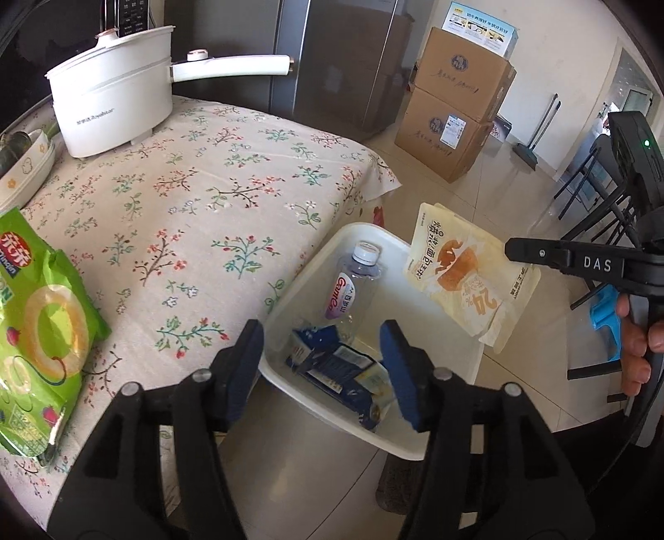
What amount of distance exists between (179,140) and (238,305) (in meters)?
0.284

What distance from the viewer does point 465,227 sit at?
206mm

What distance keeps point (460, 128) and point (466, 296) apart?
2.927 feet

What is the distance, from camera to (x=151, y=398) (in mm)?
63

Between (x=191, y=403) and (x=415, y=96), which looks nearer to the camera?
(x=191, y=403)

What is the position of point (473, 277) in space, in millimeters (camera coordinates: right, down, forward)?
(137, 14, 200)

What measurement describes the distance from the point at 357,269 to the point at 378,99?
2.619 ft

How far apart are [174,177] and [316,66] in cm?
39.9

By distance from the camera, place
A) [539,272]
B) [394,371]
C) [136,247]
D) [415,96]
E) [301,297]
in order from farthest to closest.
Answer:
1. [415,96]
2. [301,297]
3. [136,247]
4. [539,272]
5. [394,371]

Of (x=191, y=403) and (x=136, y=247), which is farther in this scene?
(x=136, y=247)

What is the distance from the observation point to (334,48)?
16.68 inches

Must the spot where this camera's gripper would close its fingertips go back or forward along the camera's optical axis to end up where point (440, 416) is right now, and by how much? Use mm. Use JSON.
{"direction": "back", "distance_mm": 74}

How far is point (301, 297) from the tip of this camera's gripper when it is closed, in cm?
13.9

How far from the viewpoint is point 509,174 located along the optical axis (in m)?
1.271

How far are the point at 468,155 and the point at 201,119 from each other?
3.315 feet

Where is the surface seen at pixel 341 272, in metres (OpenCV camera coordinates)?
(0.025, 0.013, 0.315)

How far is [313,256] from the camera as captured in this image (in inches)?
10.76

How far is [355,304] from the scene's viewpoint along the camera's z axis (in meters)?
0.322

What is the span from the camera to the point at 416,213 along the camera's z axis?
0.770 metres

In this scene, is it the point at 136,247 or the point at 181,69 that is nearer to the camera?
the point at 136,247

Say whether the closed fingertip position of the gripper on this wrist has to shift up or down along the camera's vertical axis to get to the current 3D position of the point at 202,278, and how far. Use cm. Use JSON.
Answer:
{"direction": "up", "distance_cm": 2.2}

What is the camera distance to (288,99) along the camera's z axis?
0.460 meters

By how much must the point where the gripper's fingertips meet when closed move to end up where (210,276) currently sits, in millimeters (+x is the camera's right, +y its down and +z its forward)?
(-85, -23, 55)

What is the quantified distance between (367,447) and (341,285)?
12.96 inches

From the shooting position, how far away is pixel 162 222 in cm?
20.8

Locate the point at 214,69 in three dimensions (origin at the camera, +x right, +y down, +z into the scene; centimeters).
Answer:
(-16.8, -30.4, 29.2)

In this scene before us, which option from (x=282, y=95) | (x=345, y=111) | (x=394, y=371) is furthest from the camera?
(x=345, y=111)
